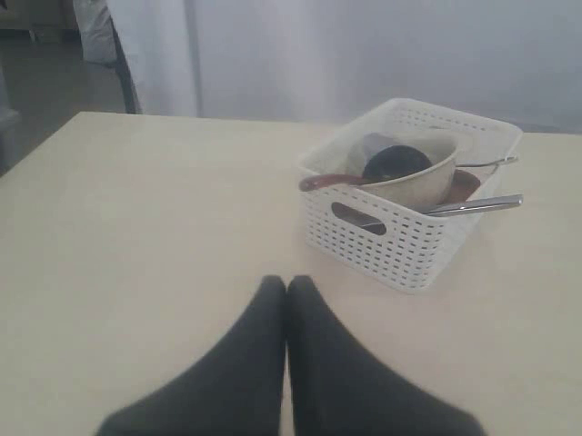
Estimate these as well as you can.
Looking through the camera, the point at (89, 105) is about 249.8 cm away.
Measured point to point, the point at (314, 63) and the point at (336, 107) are 10.6 cm apart.
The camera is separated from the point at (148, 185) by 54.1 cm.
